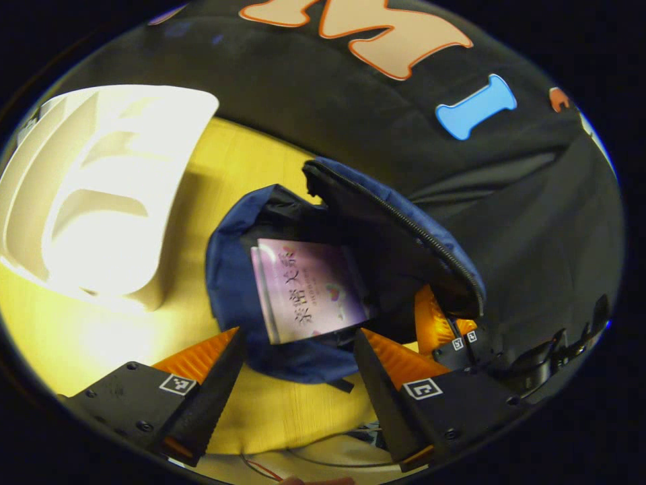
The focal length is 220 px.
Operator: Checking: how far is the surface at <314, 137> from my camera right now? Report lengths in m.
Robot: The camera is 0.474 m from the surface at <314, 137>.
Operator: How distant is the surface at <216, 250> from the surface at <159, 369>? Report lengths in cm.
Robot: I'd say 21.1 cm.
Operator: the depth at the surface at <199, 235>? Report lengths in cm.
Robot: Looks like 27.6 cm.
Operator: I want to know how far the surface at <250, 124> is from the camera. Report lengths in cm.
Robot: I'd say 42.8 cm.
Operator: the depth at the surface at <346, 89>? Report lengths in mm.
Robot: I'd say 326 mm.
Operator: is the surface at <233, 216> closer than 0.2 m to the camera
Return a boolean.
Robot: false
